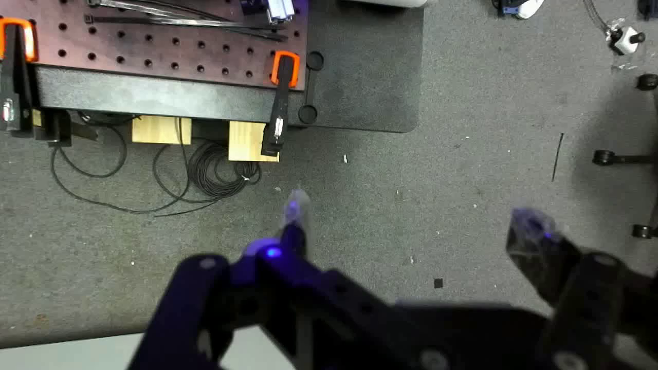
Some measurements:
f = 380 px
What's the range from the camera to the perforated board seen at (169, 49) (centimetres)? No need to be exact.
~39 centimetres
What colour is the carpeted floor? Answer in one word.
Grey
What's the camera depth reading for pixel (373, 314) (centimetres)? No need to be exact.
~8 centimetres
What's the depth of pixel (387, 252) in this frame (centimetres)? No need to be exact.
~127 centimetres
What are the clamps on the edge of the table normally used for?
Holding things firmly in place
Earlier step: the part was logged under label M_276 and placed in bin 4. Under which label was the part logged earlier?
M_276
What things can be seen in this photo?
A perforated board on a table, clamps with orange parts, black cables, pale yellow blocks, a grey floor and the dark gripper.
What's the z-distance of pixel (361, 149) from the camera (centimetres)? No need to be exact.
~122 centimetres
